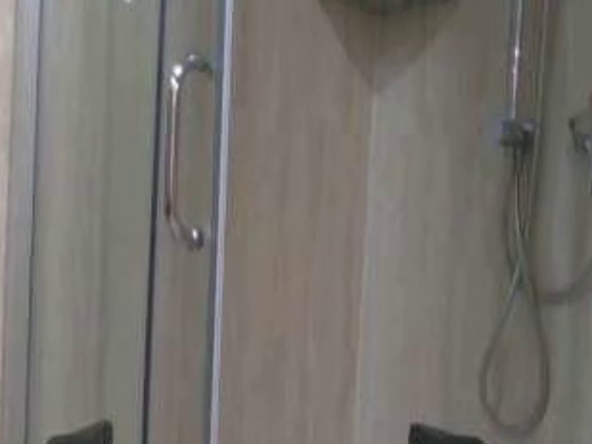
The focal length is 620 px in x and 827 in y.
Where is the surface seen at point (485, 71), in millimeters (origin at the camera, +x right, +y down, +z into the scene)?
(385, -231, 1321)

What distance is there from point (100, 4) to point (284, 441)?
2.631 feet

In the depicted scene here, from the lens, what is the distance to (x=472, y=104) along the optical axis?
4.397 feet

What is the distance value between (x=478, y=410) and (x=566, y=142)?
0.431 metres

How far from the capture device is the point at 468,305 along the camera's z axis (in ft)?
4.360

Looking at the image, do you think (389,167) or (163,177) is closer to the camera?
(163,177)

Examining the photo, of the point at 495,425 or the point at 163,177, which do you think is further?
the point at 495,425

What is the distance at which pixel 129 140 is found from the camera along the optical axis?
1.023 m

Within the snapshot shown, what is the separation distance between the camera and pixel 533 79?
1233 mm

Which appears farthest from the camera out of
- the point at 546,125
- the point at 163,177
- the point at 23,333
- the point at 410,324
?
the point at 410,324

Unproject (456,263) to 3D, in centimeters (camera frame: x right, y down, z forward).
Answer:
(33.6, 6.5, 135.1)

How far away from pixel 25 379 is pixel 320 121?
766 millimetres

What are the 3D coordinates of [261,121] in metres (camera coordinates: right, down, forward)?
(-0.074, -0.158, 1.297)

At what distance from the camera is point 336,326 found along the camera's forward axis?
1.479m

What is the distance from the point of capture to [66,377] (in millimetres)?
974

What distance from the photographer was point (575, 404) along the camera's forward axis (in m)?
1.170

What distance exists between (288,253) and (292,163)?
148mm

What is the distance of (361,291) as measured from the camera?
1.530 m

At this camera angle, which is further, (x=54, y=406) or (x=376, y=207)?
(x=376, y=207)

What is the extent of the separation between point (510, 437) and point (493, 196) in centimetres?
35.8

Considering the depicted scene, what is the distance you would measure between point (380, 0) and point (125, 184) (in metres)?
0.704

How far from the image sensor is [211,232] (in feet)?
2.118

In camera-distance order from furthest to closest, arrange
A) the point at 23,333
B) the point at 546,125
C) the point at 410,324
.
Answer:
the point at 410,324
the point at 546,125
the point at 23,333
